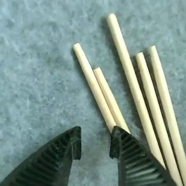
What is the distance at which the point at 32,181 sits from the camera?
8.4cm

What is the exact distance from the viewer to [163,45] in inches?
5.12

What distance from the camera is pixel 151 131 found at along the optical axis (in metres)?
0.13

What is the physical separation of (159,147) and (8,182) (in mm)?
95

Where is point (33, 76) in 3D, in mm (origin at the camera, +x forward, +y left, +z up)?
(118, 35, 9)

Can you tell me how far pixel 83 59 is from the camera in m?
0.12

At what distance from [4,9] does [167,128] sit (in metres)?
0.12

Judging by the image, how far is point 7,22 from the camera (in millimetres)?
114

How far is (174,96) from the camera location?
134 mm

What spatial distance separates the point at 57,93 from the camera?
0.398 feet

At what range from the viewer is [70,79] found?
122 mm

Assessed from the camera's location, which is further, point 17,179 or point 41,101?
point 41,101

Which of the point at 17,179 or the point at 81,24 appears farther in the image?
the point at 81,24

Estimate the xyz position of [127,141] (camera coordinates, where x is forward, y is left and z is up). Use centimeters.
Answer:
(10.9, -1.8, -2.6)

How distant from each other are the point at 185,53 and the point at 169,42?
0.01m

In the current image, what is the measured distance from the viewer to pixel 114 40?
0.400ft

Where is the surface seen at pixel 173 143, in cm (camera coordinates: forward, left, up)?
(13.3, -5.3, -3.3)

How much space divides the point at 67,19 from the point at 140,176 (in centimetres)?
9.2

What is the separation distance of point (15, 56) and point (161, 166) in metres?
0.10

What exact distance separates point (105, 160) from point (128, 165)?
0.128ft

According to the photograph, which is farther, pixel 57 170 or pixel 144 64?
pixel 144 64
